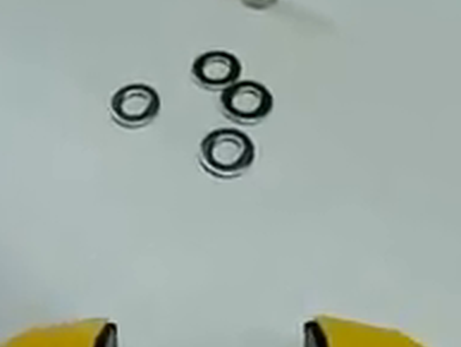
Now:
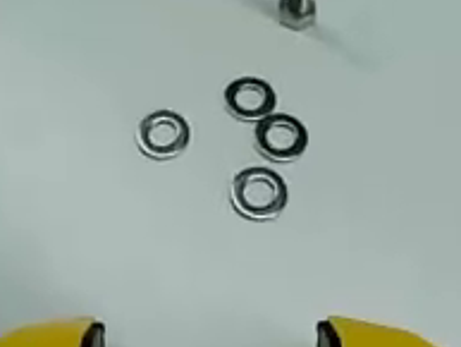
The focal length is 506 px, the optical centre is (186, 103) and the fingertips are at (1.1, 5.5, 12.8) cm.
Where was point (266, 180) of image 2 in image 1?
[234, 140]
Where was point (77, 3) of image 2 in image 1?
out of view
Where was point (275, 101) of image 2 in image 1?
[241, 70]
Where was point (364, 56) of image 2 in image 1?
[329, 28]
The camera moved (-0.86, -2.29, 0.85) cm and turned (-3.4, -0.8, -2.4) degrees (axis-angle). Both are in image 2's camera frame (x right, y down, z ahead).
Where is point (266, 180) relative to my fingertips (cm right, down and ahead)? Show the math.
Same point in image 1: (234, 140)
Lens distortion: small
Corrected for the turn = (234, 140) rotated by (3.4, 0.8, 2.4) degrees = (240, 112)
Parallax in y = 112 - 180 = -68 px
Pixels from centre = 112 - 103 = 9 px
Depth = (focal length · move down - pixels from centre · move ahead) / parallax = (506 · (-2.29) - 9 · 0.85) / (-68) = (-1158.74 - 7.65) / (-68) = -1166.39 / (-68) = 17.2 cm
Right of the camera = (x - centre x) · depth / focal length = (266 - 186) · 17.2 / 506 = 2.7 cm
Down from the camera = (y - centre y) · depth / focal length = (180 - 103) · 17.2 / 506 = 2.6 cm
Offset = (right, down, depth) - fingertips = (2.7, 2.6, 17.2) - (1.1, 5.5, 12.8) = (1.6, -2.9, 4.4) cm
Is that point where the fingertips would close? no
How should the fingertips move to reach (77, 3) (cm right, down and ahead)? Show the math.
Same point in image 1: out of view, so can't triangulate
Estimated depth ≈ 22.9 cm
Right of the camera ≈ -5.1 cm
Down from the camera ≈ -4.7 cm
Offset = (right, down, depth) - fingertips = (-5.1, -4.7, 22.9) - (1.1, 5.5, 12.8) = (-6.2, -10.2, 10.1) cm
Is that point where the fingertips would close? no
